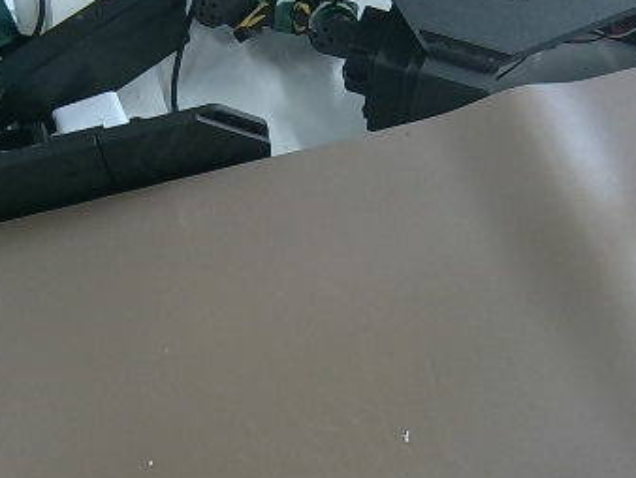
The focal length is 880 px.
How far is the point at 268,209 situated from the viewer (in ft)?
1.849

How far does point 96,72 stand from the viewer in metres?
0.694

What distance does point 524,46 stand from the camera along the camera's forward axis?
1.974 feet

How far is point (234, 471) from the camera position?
0.488 m

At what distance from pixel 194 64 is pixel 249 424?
0.355m

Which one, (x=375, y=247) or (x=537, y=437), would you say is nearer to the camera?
(x=537, y=437)

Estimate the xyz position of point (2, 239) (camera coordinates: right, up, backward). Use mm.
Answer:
(-199, -1, -549)

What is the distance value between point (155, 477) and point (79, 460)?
0.044 metres

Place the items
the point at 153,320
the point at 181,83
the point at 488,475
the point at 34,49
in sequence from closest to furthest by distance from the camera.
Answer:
the point at 488,475 → the point at 153,320 → the point at 34,49 → the point at 181,83

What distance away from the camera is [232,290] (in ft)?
1.763

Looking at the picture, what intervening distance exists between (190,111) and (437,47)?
0.593ft

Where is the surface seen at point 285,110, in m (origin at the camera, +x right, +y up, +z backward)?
(-0.027, 0.105, -0.723)

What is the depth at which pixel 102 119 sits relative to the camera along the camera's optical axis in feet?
2.230

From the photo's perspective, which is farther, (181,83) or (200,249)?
(181,83)

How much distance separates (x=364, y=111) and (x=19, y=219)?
0.912ft

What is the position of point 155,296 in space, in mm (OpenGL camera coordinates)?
(-100, -35, -535)

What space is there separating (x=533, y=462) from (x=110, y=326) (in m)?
0.261

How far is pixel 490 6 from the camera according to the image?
0.616 m

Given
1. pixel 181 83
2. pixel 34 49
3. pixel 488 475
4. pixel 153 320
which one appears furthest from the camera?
pixel 181 83

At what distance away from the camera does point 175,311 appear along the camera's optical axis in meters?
0.530

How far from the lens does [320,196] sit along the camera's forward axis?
1.867 feet

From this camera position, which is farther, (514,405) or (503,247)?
(503,247)

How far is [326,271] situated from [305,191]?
0.195 ft
